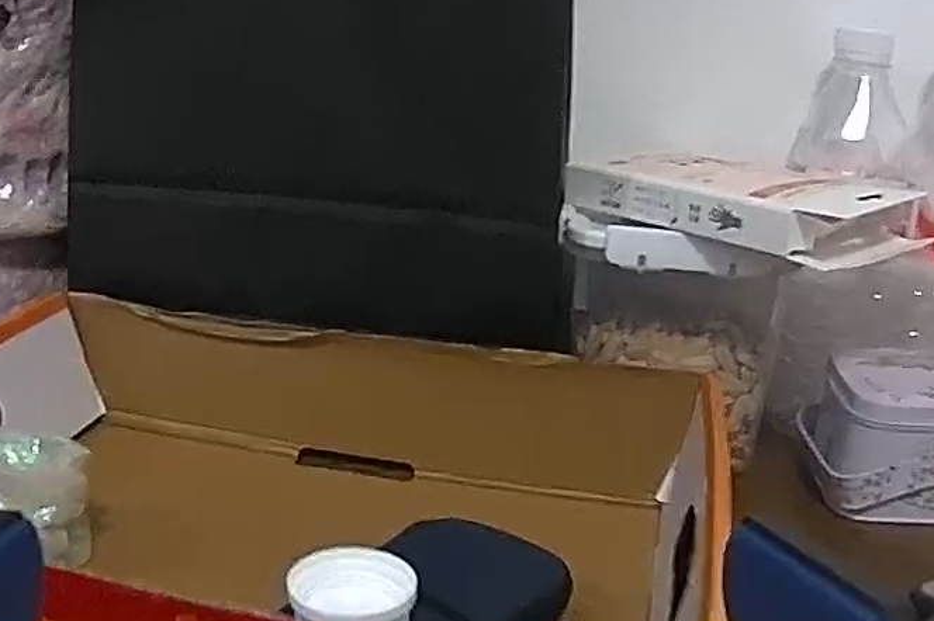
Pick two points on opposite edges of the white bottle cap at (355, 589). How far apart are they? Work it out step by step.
True span ≈ 4.2 cm
Endpoints: (287, 576), (414, 601)
Span in pixels = sqrt((414 - 287)^2 + (601 - 576)^2) = 129 px
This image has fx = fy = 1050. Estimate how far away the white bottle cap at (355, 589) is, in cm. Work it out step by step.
Depth = focal length * true span / span in pixels = 1050 * 4.2 / 129 = 34.2 cm
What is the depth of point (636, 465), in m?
0.47
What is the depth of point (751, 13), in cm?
54.6
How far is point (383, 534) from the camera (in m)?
0.46
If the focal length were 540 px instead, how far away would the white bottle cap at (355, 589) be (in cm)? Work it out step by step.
Depth = focal length * true span / span in pixels = 540 * 4.2 / 129 = 17.6 cm
